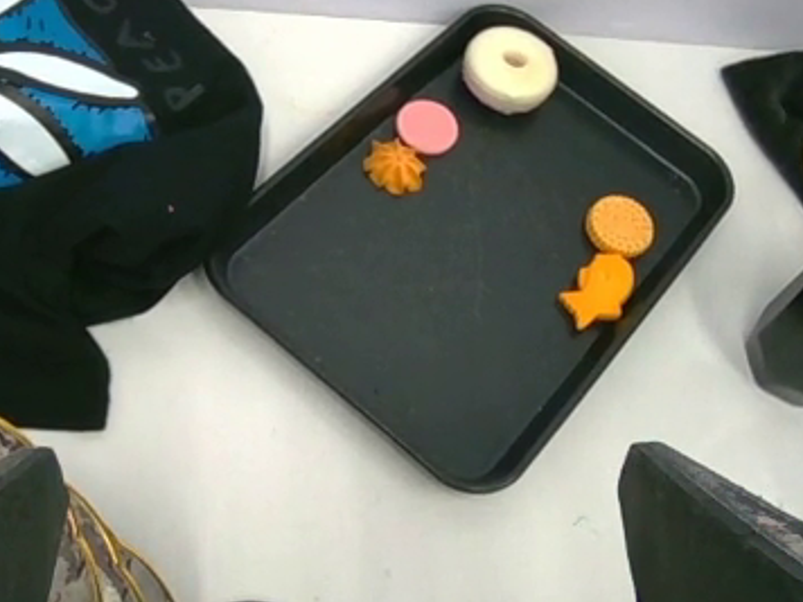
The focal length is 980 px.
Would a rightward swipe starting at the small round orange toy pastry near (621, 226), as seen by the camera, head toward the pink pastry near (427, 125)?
no

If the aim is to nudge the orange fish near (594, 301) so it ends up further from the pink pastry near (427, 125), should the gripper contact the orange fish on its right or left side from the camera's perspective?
left

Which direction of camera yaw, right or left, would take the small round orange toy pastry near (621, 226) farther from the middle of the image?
left

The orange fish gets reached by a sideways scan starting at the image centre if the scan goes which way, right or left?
right

